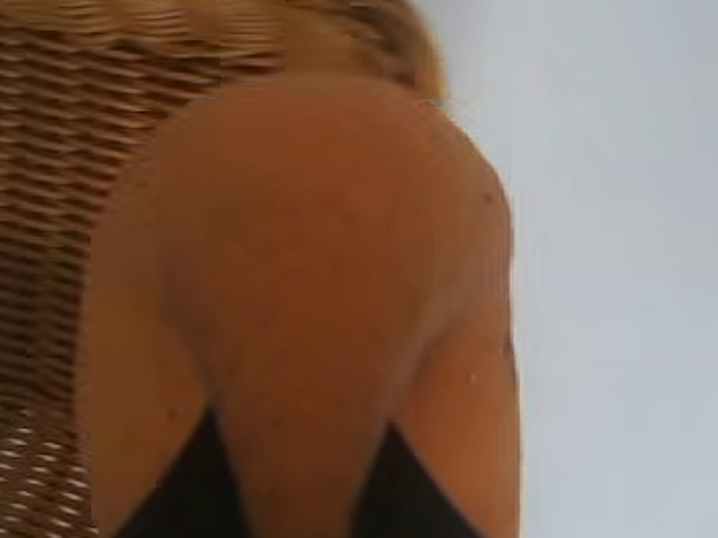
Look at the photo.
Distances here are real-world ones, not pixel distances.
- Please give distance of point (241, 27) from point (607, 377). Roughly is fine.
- 0.15 m
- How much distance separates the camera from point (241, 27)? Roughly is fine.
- 0.27 m
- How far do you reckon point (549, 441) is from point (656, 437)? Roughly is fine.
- 0.03 m
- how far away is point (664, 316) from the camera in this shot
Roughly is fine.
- 0.32 m
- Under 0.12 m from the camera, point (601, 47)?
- No
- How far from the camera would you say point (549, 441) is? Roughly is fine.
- 0.33 m
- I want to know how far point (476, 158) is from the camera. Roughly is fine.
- 0.31 m
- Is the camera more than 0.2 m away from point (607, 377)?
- Yes
